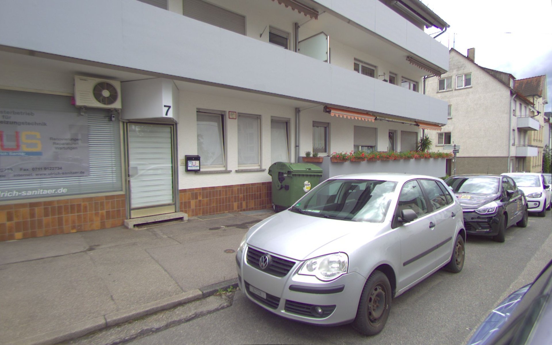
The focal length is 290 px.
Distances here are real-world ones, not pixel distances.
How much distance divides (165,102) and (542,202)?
12036 mm

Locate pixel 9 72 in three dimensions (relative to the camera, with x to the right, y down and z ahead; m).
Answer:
(-4.62, -1.64, 5.01)

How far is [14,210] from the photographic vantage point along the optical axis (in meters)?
5.08

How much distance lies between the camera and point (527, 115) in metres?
26.8

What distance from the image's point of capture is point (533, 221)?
8.48m

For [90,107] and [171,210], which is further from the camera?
[171,210]

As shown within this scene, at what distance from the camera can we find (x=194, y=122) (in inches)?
287

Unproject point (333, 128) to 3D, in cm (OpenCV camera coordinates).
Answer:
(235, -150, 1096)

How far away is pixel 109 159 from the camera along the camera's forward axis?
20.0ft

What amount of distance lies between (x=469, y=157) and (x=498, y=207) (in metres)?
25.8

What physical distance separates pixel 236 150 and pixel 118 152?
3041 mm

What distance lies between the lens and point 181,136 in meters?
7.11

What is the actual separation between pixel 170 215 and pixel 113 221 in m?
1.15

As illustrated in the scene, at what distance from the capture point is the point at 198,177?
741 cm

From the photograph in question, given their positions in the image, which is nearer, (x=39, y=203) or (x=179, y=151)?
(x=39, y=203)

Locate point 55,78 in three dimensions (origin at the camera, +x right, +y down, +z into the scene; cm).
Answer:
(-414, -166, 545)

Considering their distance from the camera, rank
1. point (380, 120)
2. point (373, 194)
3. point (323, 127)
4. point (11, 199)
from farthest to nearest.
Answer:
point (380, 120) > point (323, 127) > point (11, 199) > point (373, 194)

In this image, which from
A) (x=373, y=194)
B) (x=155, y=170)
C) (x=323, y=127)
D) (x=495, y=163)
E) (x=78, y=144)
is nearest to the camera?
(x=373, y=194)

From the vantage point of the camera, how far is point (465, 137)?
27559 millimetres

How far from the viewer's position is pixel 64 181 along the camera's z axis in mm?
5585

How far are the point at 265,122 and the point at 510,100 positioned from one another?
88.0 feet

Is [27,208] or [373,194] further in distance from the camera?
[27,208]

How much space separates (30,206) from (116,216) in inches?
56.9
